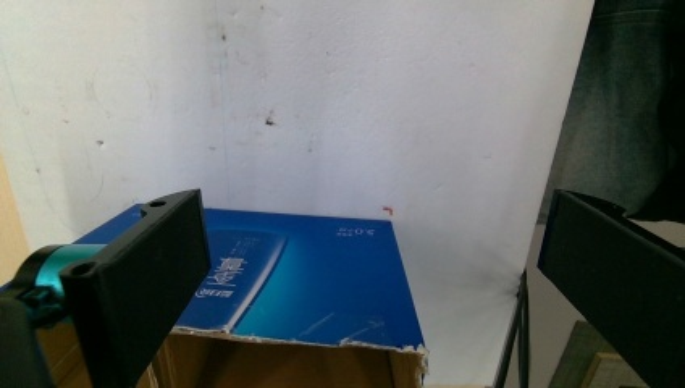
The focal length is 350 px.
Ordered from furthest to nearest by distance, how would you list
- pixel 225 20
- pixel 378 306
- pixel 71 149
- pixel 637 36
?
1. pixel 637 36
2. pixel 71 149
3. pixel 225 20
4. pixel 378 306

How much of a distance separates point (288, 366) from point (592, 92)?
16.34 inches

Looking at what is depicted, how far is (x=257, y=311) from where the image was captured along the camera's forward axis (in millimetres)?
202

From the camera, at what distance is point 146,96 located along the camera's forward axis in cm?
29.8

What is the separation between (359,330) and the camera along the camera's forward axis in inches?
7.62

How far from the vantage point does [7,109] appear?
0.302 metres

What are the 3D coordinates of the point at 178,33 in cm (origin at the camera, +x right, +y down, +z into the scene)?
(-13.3, -13.0, 28.2)

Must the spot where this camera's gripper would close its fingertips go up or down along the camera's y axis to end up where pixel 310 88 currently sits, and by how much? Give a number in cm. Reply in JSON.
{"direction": "up", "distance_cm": 9.7}

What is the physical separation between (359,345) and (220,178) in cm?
20.7

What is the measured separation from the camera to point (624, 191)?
0.382 meters

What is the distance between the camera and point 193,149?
31.4 cm

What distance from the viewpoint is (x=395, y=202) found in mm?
333

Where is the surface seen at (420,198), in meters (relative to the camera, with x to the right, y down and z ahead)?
(0.074, 0.004, 0.331)

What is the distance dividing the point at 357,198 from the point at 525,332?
205mm

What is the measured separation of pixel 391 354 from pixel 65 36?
0.371m

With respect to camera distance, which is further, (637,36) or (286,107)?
(637,36)

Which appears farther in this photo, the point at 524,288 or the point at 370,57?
the point at 524,288

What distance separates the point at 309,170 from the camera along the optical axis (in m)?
0.321

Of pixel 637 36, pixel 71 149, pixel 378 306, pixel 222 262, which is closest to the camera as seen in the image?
pixel 378 306

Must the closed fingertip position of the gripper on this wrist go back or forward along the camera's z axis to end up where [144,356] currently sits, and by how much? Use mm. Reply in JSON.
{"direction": "back", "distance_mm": 45}

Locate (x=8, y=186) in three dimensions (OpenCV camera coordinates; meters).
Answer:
(-0.312, -0.007, 0.325)

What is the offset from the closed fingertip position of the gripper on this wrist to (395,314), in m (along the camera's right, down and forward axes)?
(0.022, 0.064, 0.096)

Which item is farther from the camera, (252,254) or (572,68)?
(572,68)

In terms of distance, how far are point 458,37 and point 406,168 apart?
116mm

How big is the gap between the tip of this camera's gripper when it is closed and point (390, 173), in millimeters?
214

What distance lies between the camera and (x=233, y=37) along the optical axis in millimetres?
283
